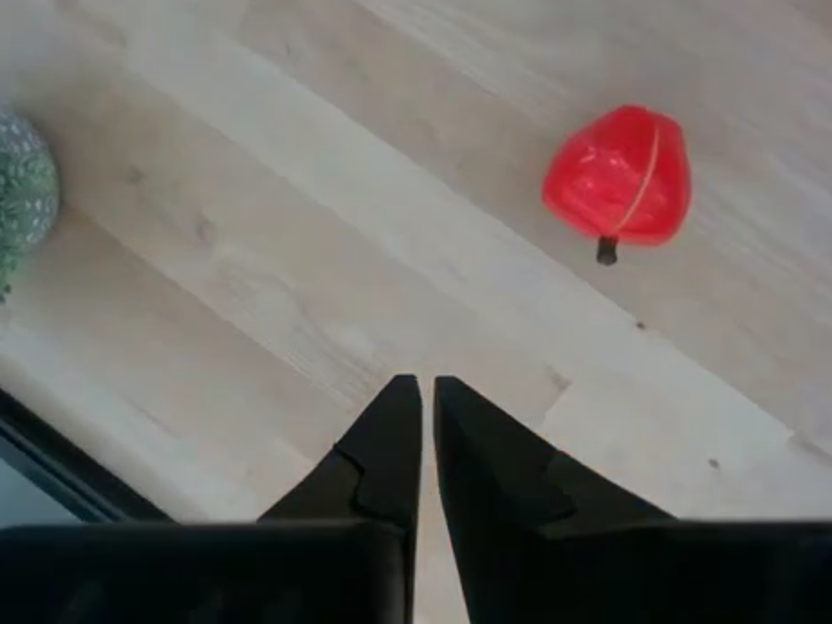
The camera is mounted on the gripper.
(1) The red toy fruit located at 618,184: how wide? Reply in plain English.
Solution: Looks like 5.5 cm.
